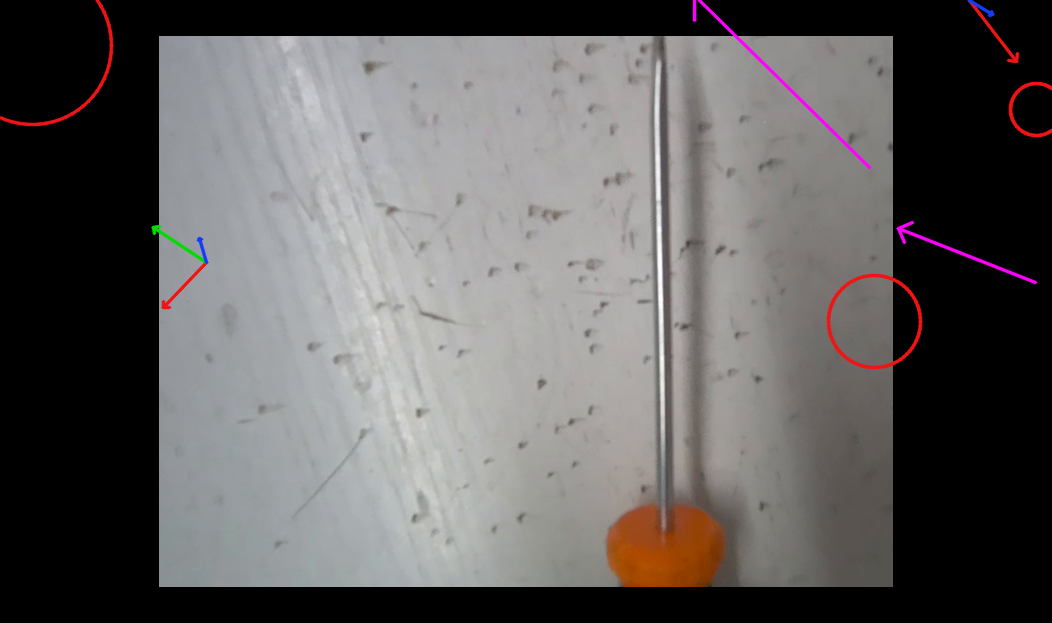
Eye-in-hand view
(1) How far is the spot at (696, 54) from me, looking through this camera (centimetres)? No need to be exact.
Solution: 9
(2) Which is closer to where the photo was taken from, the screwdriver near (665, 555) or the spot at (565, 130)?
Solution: screwdriver near (665, 555)
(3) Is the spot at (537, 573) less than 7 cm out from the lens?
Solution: nope
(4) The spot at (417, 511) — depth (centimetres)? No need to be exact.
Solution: 10
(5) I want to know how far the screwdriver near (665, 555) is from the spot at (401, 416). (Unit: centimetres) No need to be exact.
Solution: 5
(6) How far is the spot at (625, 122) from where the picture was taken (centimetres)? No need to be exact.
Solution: 10
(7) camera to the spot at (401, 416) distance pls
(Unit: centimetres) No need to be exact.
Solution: 10
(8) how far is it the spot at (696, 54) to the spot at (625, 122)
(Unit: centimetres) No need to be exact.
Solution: 2
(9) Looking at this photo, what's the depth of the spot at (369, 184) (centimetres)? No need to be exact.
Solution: 10
